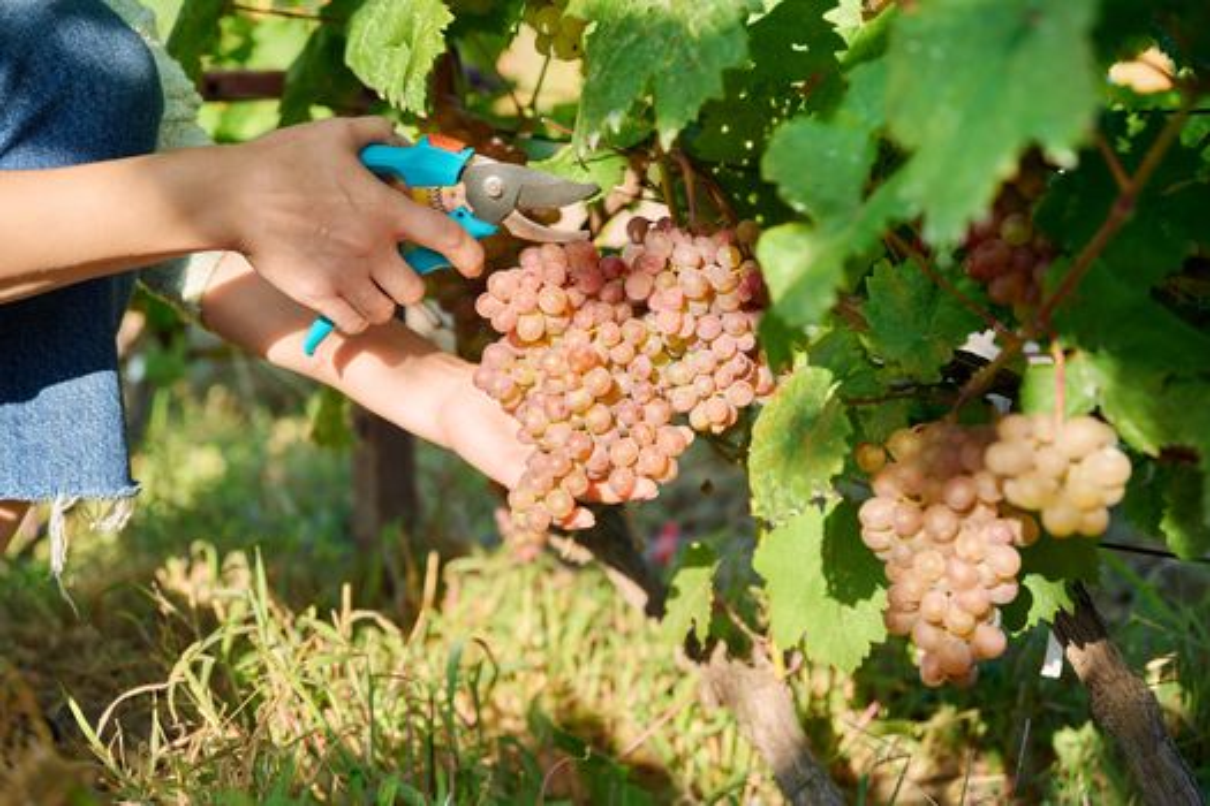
> dist the surface at (390,19) to the pruning shears at (466,199)?
0.14 m.
> Range to the pruning shears at (466,199)?
1.58 m.
> Estimate the distance from the camera to the surface at (157,648).
2.14 m.
> distance camera the surface at (1102,353)
1.33 m.
> depth from camera for the surface at (810,417)
1.45 m.
> From the camera's point of view, is the surface at (390,19) more than 0.7 m away? (yes/no)
Yes.
> Quick check: how far is the surface at (810,417) from the surface at (1102,353)?
0.20 m.
